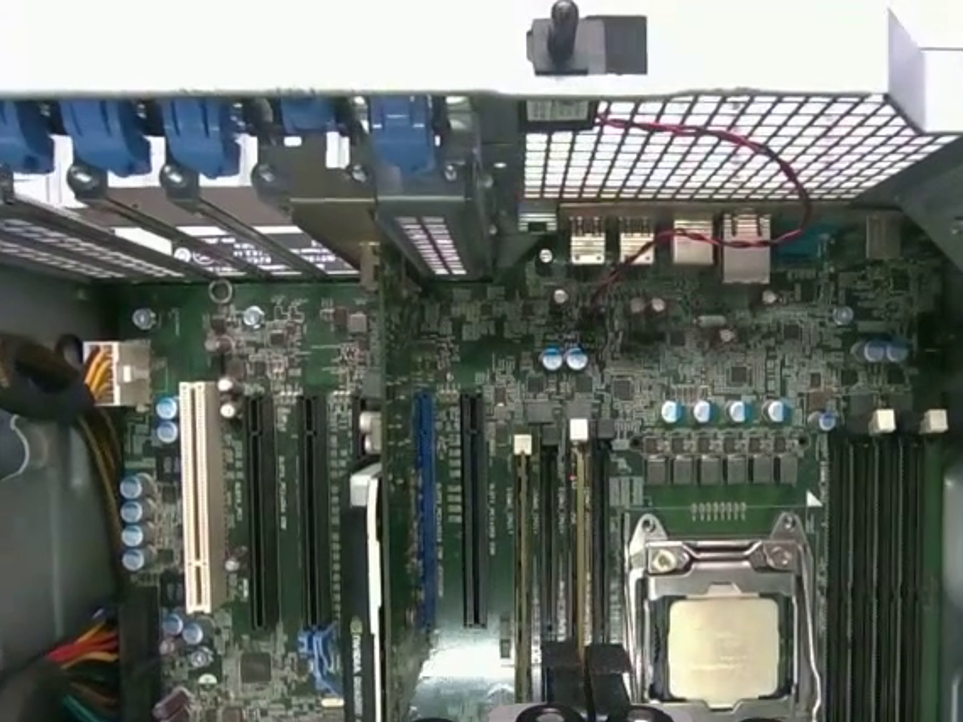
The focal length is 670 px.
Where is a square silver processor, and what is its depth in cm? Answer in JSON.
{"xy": [723, 596], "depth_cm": 25.9}
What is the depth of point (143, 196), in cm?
15.4
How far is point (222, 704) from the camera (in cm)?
26.1
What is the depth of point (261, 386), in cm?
25.7
